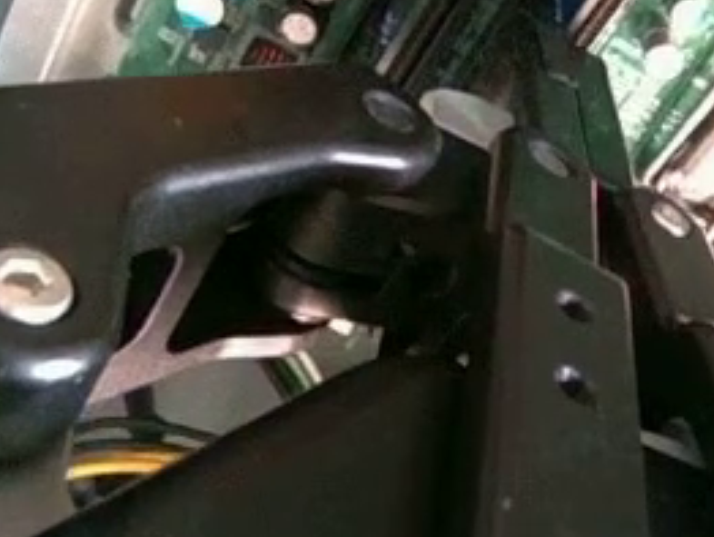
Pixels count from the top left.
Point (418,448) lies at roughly 84 mm from the camera.
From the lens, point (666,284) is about 114 mm away.
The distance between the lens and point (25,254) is 79 mm.
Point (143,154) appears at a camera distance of 94 mm.
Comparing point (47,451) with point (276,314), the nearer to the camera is point (47,451).
